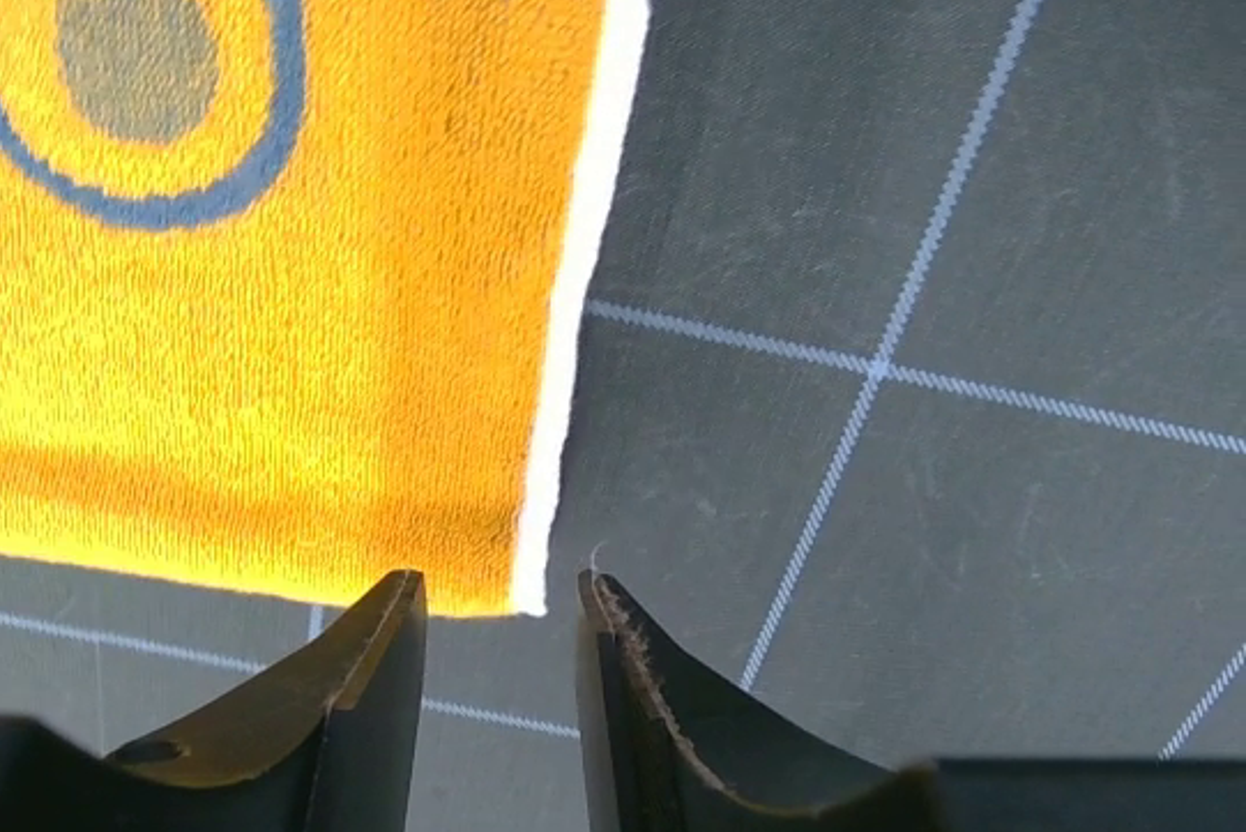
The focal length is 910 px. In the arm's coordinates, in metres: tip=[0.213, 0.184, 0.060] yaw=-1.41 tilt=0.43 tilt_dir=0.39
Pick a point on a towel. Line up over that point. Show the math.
Towel: pixel (187, 330)
Where the gripper would land: (514, 512)
Offset right in the image ≈ -0.061 m
Offset up in the image ≈ 0.034 m
Image right, in the arm's axes = (cos(yaw), sin(yaw)) = (cos(-1.41), sin(-1.41)) = (0.160, -0.987)
Image up, in the arm's axes = (-sin(yaw), cos(yaw)) = (0.987, 0.160)
Move = offset right × image right + offset up × image up = -0.061 × (0.160, -0.987) + 0.034 × (0.987, 0.160) = (0.024, 0.066) m
Target = tip + move = (0.213, 0.184) + (0.024, 0.066) = (0.237, 0.250) m
Length of the move = √(0.024² + 0.066²) = 0.070 m
Lined up before the move (within 0.02 m)? 0.070 ≥ 0.02, so no
